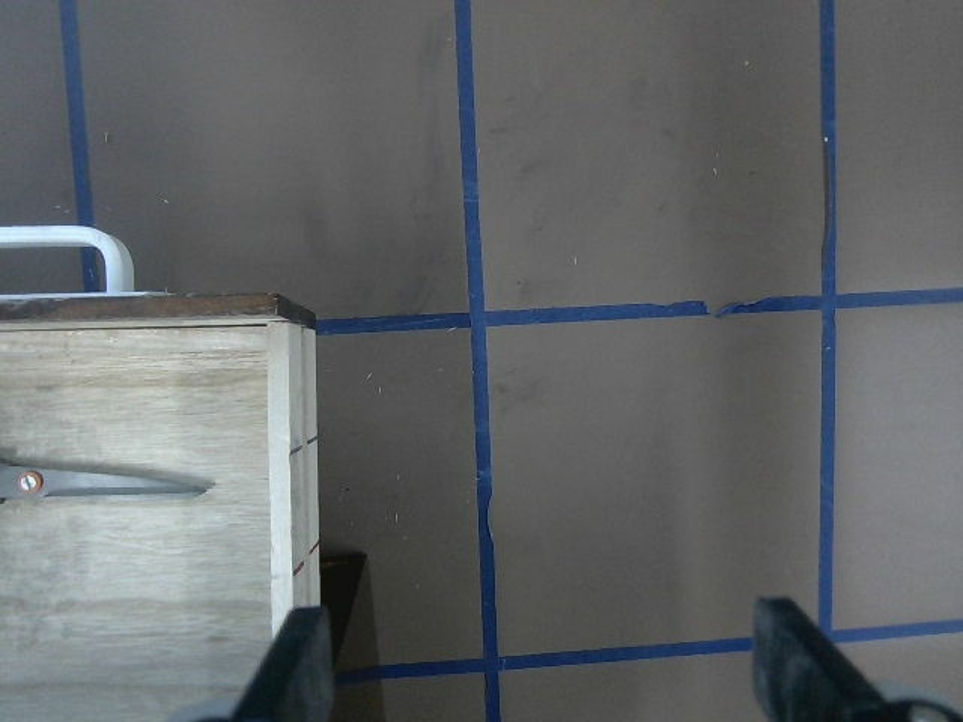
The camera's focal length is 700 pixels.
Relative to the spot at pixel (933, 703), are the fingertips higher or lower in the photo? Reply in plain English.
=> The fingertips are higher in the photo.
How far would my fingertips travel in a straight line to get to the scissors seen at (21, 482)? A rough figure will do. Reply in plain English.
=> Distance from the claw tips to the scissors seen at (21, 482) is estimated at 0.28 m.
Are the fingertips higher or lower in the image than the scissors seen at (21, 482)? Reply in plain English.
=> In the image, the fingertips appear lower than the scissors seen at (21, 482).
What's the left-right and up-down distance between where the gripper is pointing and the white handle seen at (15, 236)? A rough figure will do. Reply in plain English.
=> The sideways and vertical offset from the gripper's axis to the white handle seen at (15, 236) is 0.22 m to the left and 0.10 m up.
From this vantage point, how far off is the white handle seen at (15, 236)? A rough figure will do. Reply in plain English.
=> The camera is separated from the white handle seen at (15, 236) by 0.30 m.
